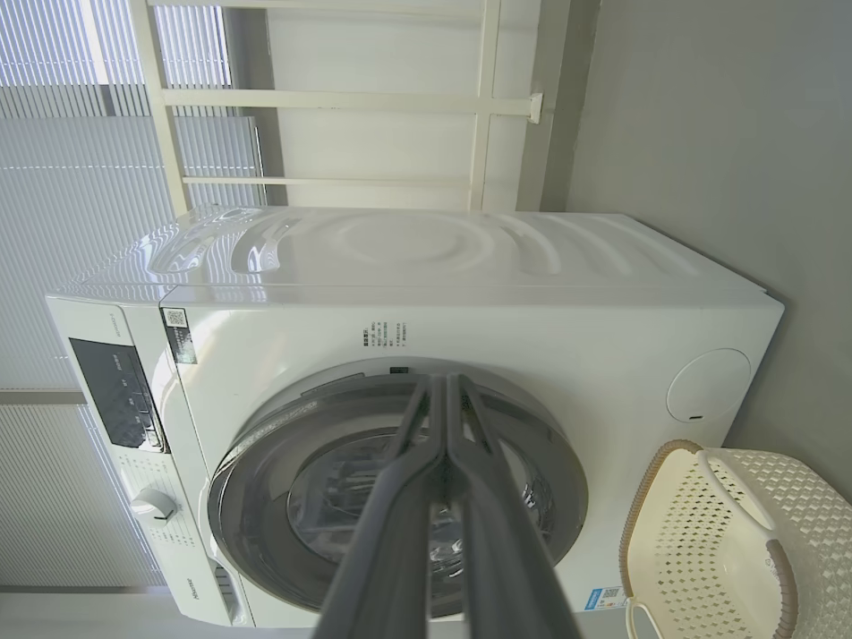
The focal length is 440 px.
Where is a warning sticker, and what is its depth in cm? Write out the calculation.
Location: (386, 333)
Opposite edges: (362, 333), (407, 333)
Size in the image = 407 - 362 = 45 px
Real size ≈ 4.2 cm
Depth = focal length * real size / size in the image = 440 * 4.2 / 45 = 41.1 cm
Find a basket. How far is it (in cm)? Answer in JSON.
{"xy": [812, 583], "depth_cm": 31.7}
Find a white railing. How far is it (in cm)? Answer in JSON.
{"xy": [481, 105], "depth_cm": 100.5}
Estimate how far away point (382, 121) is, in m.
1.040
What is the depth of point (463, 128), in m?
1.056
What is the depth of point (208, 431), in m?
0.452
